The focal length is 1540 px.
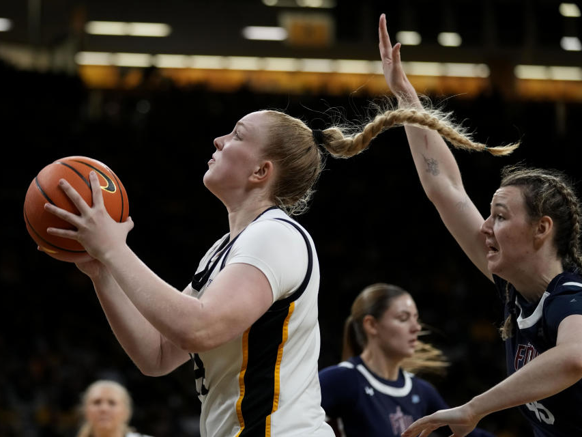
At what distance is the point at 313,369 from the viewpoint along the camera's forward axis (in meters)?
4.34

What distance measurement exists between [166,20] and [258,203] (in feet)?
90.3

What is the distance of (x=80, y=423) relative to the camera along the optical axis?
16376 mm

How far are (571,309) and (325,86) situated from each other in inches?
1036

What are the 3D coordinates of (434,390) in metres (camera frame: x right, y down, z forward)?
(0.81, 0.97, 8.68)

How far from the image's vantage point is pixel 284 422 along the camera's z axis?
4.06 m

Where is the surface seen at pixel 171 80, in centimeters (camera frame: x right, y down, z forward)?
(-219, -252, 2835)

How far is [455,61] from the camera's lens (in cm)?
3387

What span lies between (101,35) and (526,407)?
27.2 meters

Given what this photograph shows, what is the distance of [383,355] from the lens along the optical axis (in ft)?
28.7

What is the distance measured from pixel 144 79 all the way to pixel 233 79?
4.16 meters

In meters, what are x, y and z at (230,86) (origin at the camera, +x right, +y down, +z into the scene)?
(-1.24, -2.72, 31.75)

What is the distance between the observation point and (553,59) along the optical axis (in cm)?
3350

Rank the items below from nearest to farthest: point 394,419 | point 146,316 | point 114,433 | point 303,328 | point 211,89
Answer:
point 146,316 < point 303,328 < point 394,419 < point 114,433 < point 211,89

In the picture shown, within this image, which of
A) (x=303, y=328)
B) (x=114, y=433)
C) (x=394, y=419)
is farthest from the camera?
(x=114, y=433)

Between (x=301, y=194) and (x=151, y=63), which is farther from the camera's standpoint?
(x=151, y=63)

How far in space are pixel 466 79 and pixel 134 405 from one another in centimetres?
1712

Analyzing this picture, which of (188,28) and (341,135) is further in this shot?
(188,28)

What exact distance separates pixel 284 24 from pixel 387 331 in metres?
23.7

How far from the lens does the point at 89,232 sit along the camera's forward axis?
3803 millimetres

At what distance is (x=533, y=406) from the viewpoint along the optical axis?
469 centimetres

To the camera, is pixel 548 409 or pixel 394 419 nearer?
pixel 548 409

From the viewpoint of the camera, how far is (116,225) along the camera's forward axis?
390 centimetres
